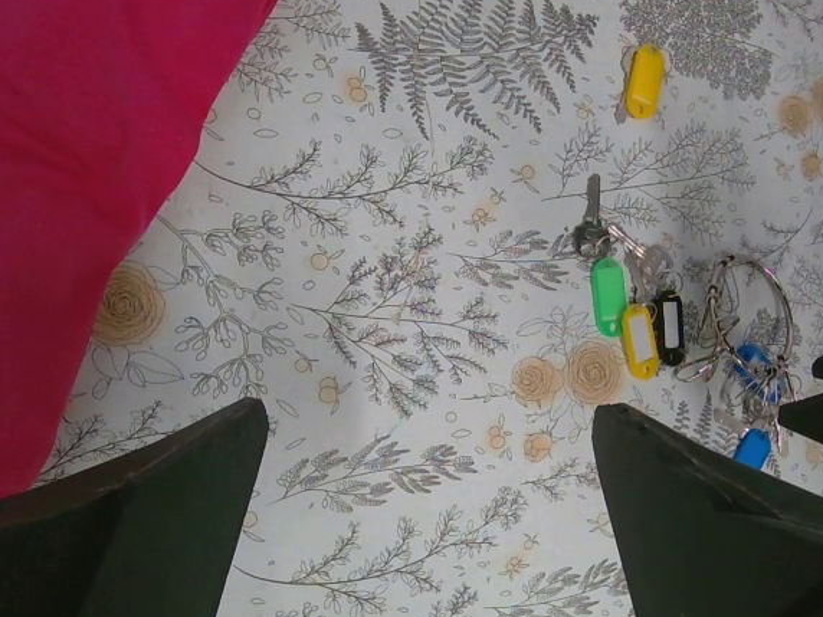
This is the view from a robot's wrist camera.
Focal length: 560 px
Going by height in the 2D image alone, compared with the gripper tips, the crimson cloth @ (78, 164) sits higher.
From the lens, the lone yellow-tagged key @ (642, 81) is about 13.9 inches away.
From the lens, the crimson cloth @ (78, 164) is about 9.4 inches away.
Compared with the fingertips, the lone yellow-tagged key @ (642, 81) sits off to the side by 5.2 inches to the right.
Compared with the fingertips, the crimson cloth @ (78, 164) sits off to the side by 6.0 inches to the left.
